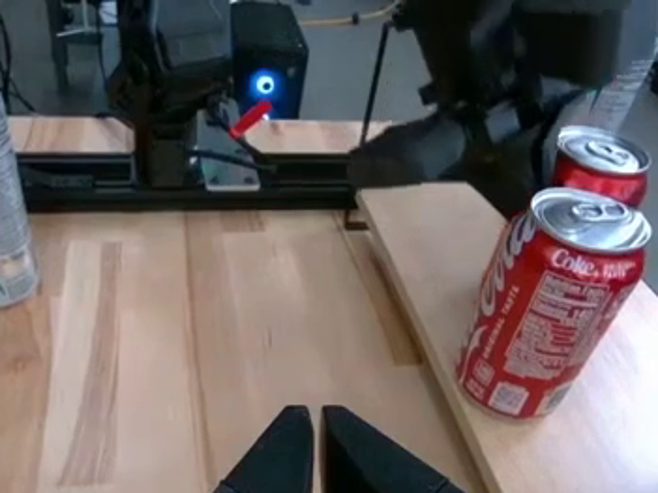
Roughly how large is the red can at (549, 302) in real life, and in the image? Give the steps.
True size ≈ 12.6 cm
Edge pixels: (495, 411), (601, 198)
Size in the image = √((601 − 495)² + (411 − 198)²) = 238 px
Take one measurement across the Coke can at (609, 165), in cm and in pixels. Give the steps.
True size ≈ 5.0 cm
Edge pixels: (557, 151), (646, 176)
Size in the image = √((646 − 557)² + (176 − 151)²) = 92 px
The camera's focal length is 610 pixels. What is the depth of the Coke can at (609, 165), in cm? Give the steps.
Distance from the camera = focal length × true size / size in the image = 610 × 5.0 / 92 = 33.2 cm
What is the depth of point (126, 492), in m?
0.352
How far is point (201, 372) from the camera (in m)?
0.424
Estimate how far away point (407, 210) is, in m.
0.514
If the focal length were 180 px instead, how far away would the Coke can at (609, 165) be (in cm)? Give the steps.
Distance from the camera = focal length × true size / size in the image = 180 × 5.0 / 92 = 9.8 cm
